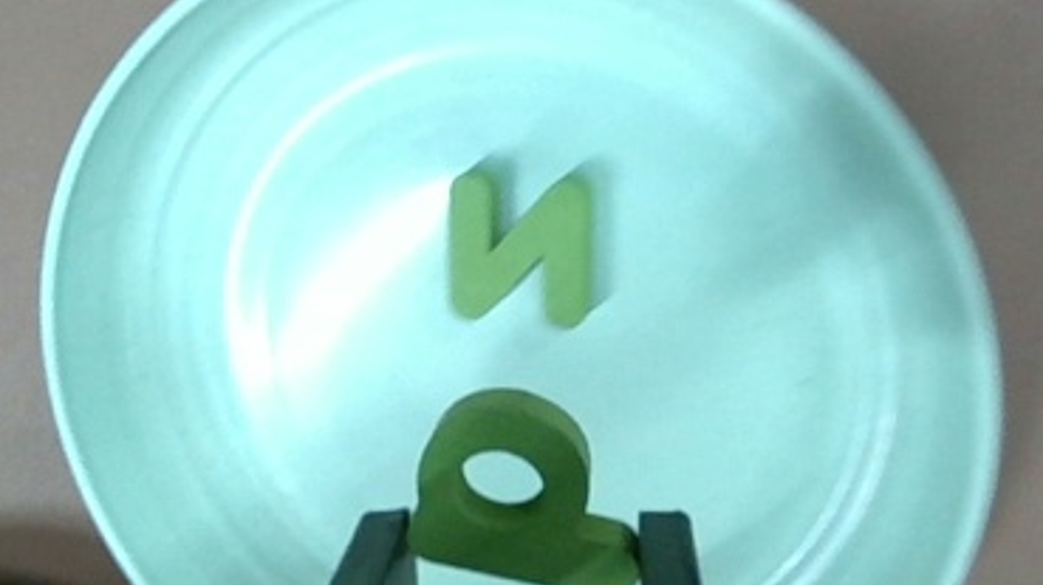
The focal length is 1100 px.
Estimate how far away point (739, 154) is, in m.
0.215
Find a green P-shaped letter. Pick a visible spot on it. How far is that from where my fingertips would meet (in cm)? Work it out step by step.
Where the fingertips would meet: at (525, 563), depth: about 16.4 cm
Green P-shaped letter: at (538, 541), depth: about 14.3 cm
Ahead = object depth - fingertip depth = 14.3 - 16.4 = -2.1 cm
Right of the fingertips: about 0.3 cm
Down from the fingertips: about -1.0 cm
Total distance = sqrt(ahead^2 + right^2 + down^2) = sqrt((-2.1)^2 + 0.3^2 + (-1.0)^2) = 2.3 cm
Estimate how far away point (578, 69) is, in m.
0.218
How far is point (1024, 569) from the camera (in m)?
0.234
